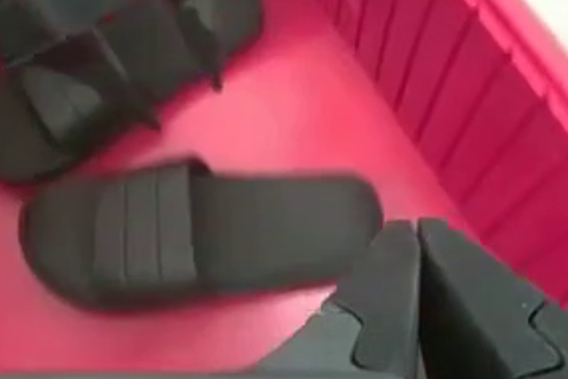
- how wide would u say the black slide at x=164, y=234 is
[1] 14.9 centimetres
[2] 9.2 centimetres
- [2] 9.2 centimetres
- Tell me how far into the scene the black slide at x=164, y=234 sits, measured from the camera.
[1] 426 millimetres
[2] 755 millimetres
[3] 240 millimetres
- [1] 426 millimetres
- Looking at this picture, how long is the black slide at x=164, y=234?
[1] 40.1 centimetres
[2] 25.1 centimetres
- [2] 25.1 centimetres
